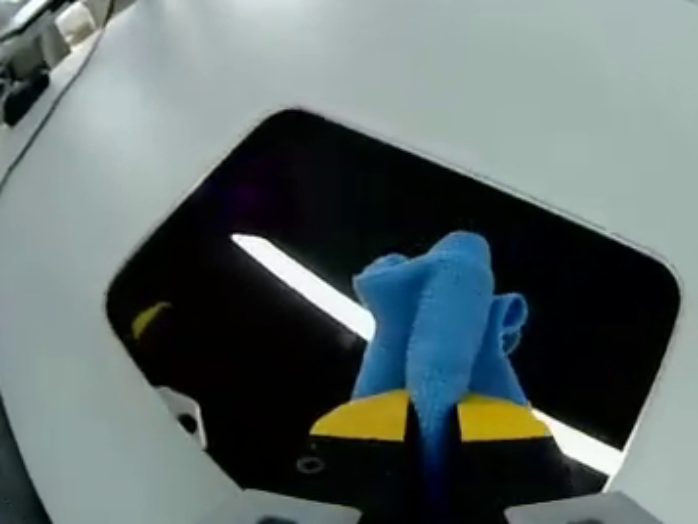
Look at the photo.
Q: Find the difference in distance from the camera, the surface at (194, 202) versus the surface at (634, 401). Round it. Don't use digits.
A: four inches
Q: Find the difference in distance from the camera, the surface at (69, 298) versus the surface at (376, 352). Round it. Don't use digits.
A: three inches
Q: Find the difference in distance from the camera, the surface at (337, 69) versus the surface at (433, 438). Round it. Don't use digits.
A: six inches
